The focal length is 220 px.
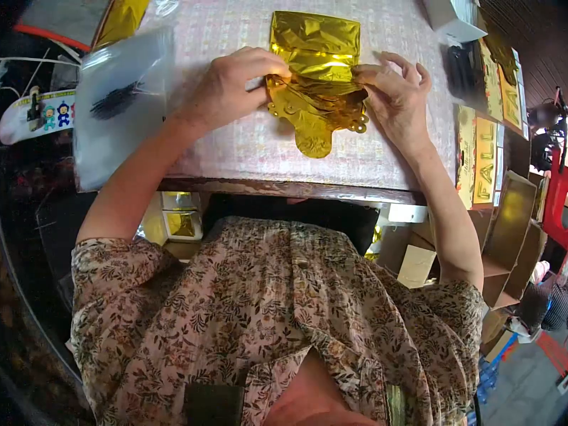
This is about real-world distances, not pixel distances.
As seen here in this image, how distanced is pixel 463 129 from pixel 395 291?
1.022 feet

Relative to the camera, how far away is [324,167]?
0.983 feet

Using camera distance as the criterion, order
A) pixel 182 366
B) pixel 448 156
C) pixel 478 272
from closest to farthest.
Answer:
pixel 182 366
pixel 478 272
pixel 448 156

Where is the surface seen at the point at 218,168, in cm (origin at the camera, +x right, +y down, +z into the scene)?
(-9.2, -6.1, 29.2)

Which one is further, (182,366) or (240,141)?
(240,141)

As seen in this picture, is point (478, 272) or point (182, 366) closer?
point (182, 366)

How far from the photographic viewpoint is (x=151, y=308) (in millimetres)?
213

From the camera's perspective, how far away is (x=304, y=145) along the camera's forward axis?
23.0 centimetres

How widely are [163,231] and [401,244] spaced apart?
1.167 meters

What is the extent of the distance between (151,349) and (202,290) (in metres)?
0.097

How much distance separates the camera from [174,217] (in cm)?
97.4

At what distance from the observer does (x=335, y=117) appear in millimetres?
242

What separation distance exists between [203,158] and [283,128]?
12.0 cm

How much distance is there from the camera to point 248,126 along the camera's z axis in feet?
0.939

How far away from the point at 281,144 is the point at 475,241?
33.0 cm

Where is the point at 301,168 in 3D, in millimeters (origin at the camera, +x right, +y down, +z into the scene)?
(24, -61, 298)

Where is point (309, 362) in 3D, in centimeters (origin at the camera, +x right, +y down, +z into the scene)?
(2.4, 14.9, 18.0)

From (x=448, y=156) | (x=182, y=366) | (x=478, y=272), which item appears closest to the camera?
(x=182, y=366)

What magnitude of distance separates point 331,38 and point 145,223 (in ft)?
2.968

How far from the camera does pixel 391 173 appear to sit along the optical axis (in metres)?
0.303

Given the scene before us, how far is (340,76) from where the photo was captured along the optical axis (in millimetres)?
267

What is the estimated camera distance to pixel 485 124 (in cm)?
26.0
